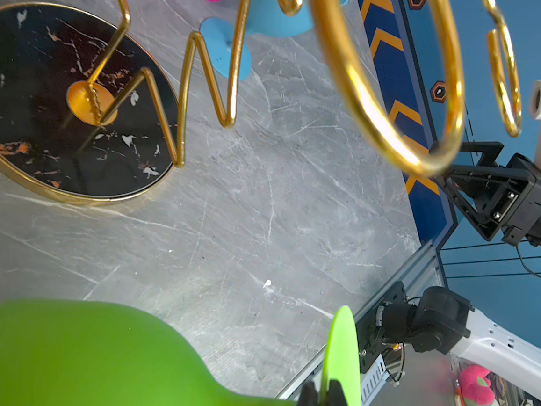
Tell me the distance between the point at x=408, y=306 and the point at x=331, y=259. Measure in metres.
~0.161 metres
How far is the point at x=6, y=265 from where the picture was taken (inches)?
~10.2 inches
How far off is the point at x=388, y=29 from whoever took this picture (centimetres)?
~73.0 centimetres
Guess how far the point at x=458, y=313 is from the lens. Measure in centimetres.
~43.6 centimetres
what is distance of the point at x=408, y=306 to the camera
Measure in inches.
~19.7 inches
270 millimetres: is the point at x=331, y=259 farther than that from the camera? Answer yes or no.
yes
